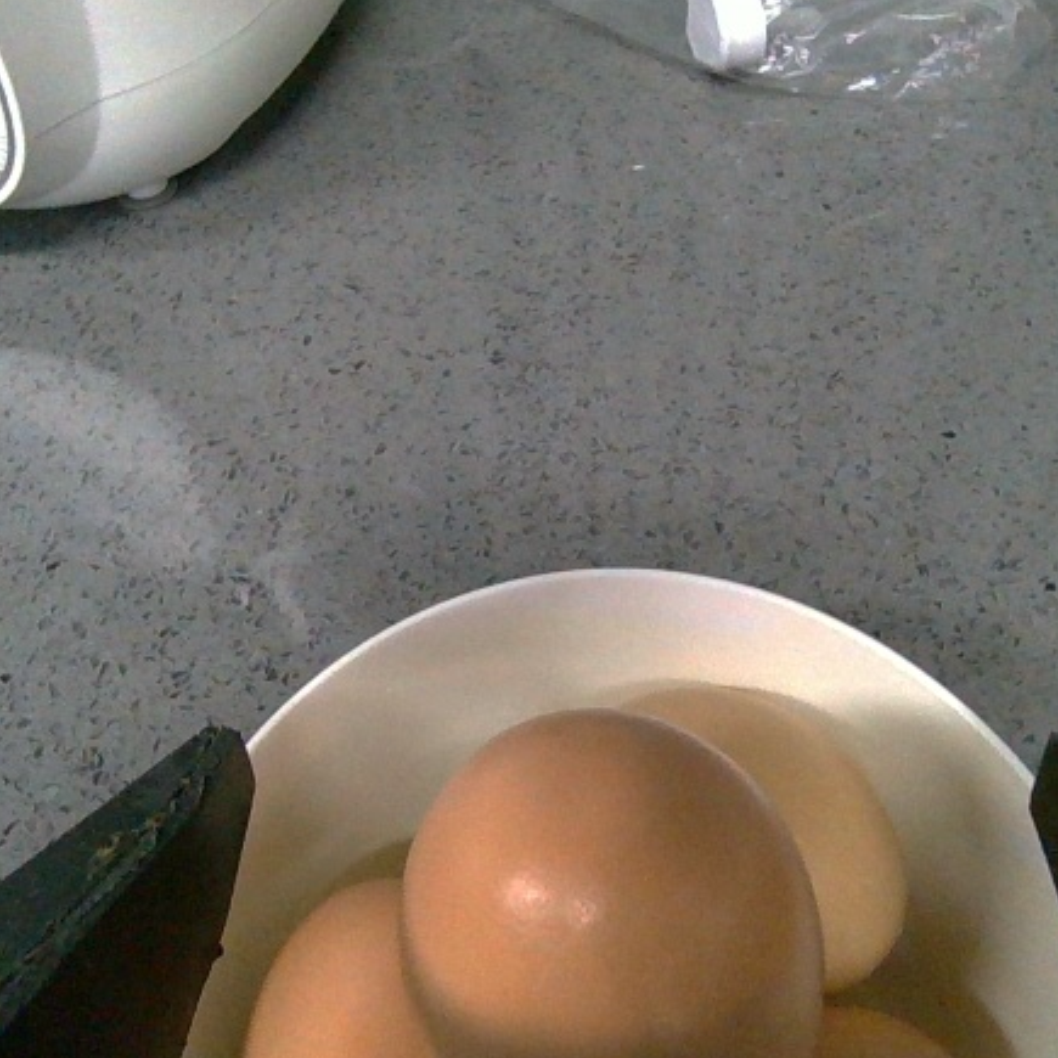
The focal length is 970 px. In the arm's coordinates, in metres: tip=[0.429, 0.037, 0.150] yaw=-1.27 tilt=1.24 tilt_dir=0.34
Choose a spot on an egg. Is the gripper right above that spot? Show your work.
Egg: at (616, 957)
Where the gripper would land: (620, 759)
Offset right in the image ≈ -0.001 m
Offset up in the image ≈ -0.023 m
Image right, in the arm's axes = (cos(yaw), sin(yaw)) = (cos(-1.27), sin(-1.27)) = (0.296, -0.955)
Image up, in the arm's axes = (-sin(yaw), cos(yaw)) = (0.955, 0.296)
Move = offset right * image right + offset up * image up = -0.001 * (0.296, -0.955) + (-0.023) * (0.955, 0.296) = (-0.022, -0.006) m
Target = tip + move = (0.429, 0.037) + (-0.022, -0.006) = (0.407, 0.031) m
Length of the move = sqrt((-0.022)^2 + (-0.006)^2) = 0.023 m
Lined up (within 0.02 m)? 0.023 >= 0.02, so no
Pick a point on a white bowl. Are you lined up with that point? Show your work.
White bowl: at (361, 750)
Where the gripper would land: (620, 759)
Offset right in the image ≈ -0.038 m
Offset up in the image ≈ 0.020 m
Image right, in the arm's axes = (cos(yaw), sin(yaw)) = (cos(-1.27), sin(-1.27)) = (0.296, -0.955)
Image up, in the arm's axes = (-sin(yaw), cos(yaw)) = (0.955, 0.296)
Move = offset right * image right + offset up * image up = -0.038 * (0.296, -0.955) + 0.020 * (0.955, 0.296) = (0.008, 0.042) m
Target = tip + move = (0.429, 0.037) + (0.008, 0.042) = (0.437, 0.079) m
Length of the move = sqrt(0.008^2 + 0.042^2) = 0.043 m
Lined up (within 0.02 m)? 0.043 >= 0.02, so no
